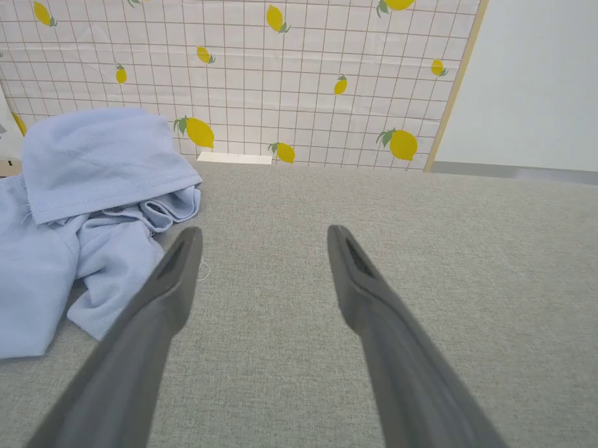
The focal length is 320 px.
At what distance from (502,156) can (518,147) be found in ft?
0.18

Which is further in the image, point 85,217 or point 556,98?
point 556,98

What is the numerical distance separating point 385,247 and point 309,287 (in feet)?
0.29

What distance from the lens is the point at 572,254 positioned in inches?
12.70

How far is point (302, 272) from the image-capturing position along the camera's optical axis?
0.26m

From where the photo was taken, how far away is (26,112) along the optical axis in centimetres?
81.8

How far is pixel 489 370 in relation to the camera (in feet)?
0.71

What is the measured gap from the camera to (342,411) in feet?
0.61

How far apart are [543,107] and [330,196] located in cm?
108.4

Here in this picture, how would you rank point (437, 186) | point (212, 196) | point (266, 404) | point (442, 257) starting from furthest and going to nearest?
point (437, 186), point (212, 196), point (442, 257), point (266, 404)

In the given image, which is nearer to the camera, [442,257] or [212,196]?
[442,257]

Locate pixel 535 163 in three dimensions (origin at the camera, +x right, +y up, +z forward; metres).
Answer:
(0.830, 0.216, 1.203)

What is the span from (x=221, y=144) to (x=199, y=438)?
85.0 centimetres

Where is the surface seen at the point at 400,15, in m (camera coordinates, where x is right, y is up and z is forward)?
(0.235, 0.487, 0.746)

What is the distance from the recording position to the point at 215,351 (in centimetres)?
20.2

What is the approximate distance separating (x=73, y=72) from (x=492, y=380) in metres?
1.05

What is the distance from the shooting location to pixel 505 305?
26.0 cm

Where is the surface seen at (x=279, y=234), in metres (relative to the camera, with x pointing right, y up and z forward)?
(-0.019, -0.009, 0.300)

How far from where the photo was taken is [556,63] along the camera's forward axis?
1.00 metres

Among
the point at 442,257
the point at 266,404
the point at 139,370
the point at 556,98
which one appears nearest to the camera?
the point at 139,370

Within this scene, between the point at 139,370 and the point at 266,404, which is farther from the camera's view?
the point at 266,404

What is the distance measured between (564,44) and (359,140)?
66.4 cm

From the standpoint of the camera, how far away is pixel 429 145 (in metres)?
0.94
